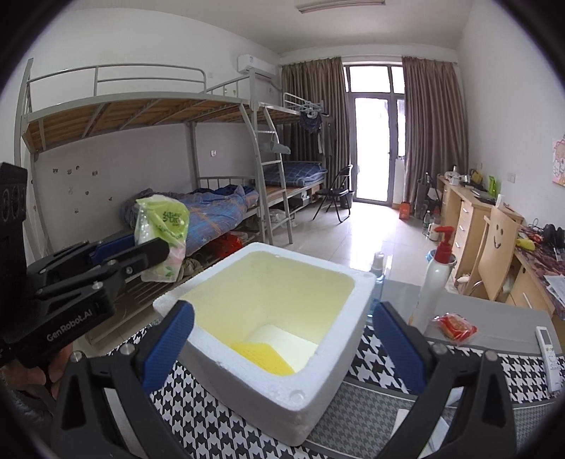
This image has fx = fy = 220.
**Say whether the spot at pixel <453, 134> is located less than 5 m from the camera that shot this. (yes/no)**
yes

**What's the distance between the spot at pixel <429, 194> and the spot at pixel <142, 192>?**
Straight line: 3.57 m.

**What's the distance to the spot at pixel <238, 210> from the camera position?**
Depth: 1.60 m.

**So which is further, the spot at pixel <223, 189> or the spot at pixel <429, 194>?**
The spot at pixel <429, 194> is deeper.

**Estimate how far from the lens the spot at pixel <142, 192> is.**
It's 1.85 m away.

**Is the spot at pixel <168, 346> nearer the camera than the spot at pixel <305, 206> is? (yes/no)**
yes

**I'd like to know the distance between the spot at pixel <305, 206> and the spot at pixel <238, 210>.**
2.16 m

